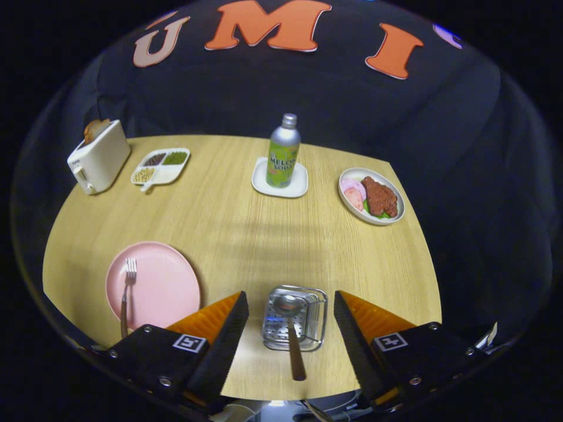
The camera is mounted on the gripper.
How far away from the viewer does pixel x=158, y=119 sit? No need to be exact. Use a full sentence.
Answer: Pixel x=158, y=119 has a depth from the camera of 58 cm.
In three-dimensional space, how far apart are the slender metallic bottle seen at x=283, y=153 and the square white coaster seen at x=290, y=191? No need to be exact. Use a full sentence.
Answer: The vector from the slender metallic bottle seen at x=283, y=153 to the square white coaster seen at x=290, y=191 has a length of 12 cm.
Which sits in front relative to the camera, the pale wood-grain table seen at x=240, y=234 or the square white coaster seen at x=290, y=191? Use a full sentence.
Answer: Between the pale wood-grain table seen at x=240, y=234 and the square white coaster seen at x=290, y=191, the lens is nearest to the pale wood-grain table.
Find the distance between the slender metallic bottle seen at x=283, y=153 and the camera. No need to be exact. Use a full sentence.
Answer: The range from the camera to the slender metallic bottle seen at x=283, y=153 is 35 cm.
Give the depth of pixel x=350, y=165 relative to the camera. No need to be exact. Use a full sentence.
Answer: The estimated depth of pixel x=350, y=165 from the camera is 56 cm.
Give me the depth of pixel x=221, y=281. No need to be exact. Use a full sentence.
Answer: Pixel x=221, y=281 is at a depth of 29 cm.
